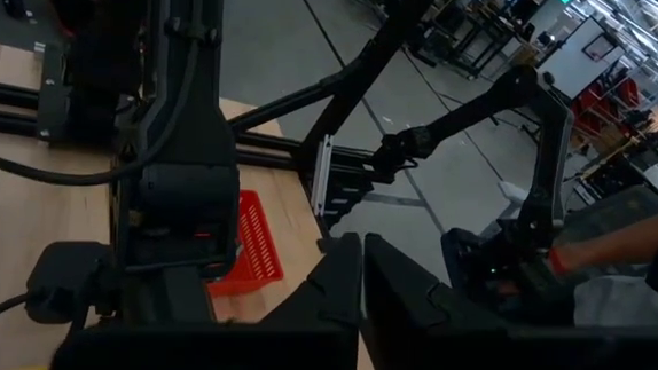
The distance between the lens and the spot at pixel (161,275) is 249 millimeters.
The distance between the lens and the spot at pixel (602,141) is 4614 millimeters.
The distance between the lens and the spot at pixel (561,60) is 4401 millimeters.
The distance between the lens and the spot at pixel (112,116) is 528 millimeters.
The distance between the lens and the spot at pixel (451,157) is 3772 millimeters.
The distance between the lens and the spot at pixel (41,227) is 430 millimeters.
